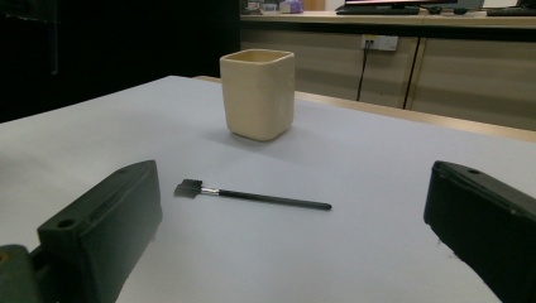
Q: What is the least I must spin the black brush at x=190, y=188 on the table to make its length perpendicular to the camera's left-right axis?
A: 87 degrees
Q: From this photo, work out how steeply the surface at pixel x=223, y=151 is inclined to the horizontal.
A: 0 degrees
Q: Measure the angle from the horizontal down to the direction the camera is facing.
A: 29 degrees
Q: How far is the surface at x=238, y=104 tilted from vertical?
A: 2 degrees
